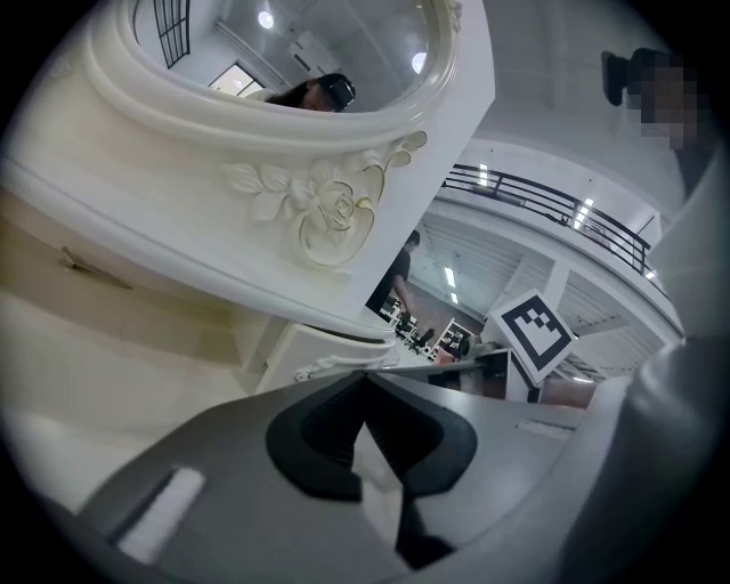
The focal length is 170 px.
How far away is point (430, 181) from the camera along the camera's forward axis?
1.331ft

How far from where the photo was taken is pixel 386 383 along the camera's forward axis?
8.7 cm

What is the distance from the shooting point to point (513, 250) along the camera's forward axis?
6.716 feet

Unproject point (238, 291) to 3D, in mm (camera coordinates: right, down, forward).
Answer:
(-65, 0, 76)

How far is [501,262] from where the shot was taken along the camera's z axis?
105.04 inches

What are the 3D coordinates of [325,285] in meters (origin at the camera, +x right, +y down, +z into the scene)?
(-0.068, -0.009, 0.288)

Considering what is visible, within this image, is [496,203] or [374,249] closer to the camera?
[374,249]

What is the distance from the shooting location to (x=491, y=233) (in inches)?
81.29

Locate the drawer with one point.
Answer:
(325, 348)

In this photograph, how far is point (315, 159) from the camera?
6.70 inches

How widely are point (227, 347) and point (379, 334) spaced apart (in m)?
0.161

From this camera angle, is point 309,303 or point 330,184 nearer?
point 309,303

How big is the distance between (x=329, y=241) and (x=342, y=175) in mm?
95

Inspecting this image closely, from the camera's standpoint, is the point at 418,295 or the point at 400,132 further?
the point at 418,295

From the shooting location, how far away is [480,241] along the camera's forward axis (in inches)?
98.69

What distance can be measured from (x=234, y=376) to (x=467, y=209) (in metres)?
3.002

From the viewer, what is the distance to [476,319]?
4296 millimetres

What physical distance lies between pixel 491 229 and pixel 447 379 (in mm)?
2725
